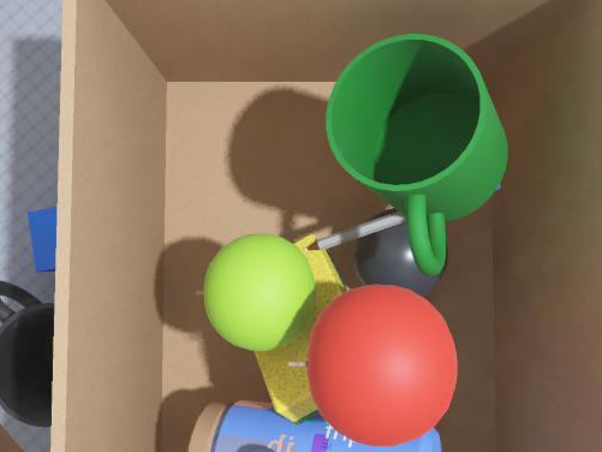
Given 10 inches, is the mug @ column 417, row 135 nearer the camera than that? no
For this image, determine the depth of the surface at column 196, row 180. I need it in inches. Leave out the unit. 21.2
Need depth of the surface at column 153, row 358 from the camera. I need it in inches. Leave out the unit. 19.7
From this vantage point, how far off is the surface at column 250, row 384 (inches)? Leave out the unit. 20.9
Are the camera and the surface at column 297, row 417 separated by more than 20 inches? no
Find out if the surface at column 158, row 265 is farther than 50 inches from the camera no
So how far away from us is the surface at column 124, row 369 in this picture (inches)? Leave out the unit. 16.5
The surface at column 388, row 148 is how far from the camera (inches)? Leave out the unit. 16.9
